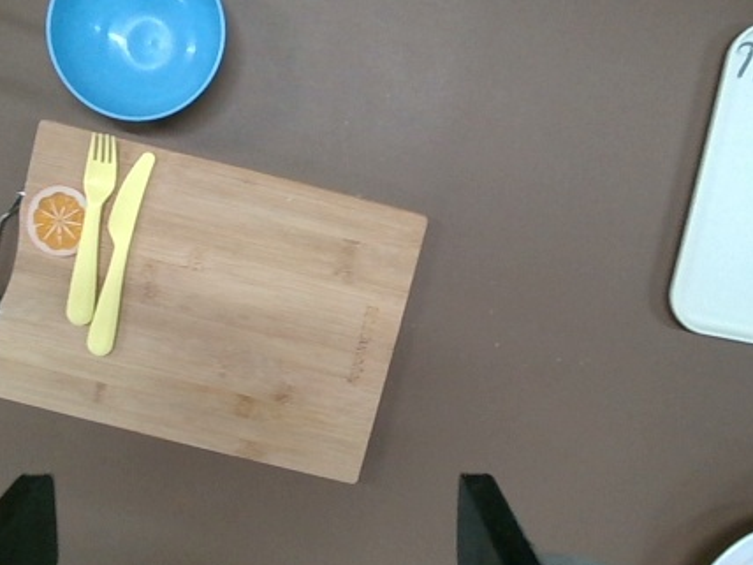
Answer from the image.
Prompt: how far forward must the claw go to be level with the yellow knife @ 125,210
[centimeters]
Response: ~39.9 cm

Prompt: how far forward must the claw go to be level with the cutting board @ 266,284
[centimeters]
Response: ~40.3 cm

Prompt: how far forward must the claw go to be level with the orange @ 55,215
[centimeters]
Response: ~39.9 cm

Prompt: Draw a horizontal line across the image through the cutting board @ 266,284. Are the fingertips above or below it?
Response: below

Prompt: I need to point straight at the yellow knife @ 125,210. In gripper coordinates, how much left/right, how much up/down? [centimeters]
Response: 13.4 cm to the left / 4.4 cm up

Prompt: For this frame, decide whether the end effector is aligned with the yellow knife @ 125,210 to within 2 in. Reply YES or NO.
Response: NO

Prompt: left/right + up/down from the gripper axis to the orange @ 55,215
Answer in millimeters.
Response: 192 mm to the left / 40 mm up

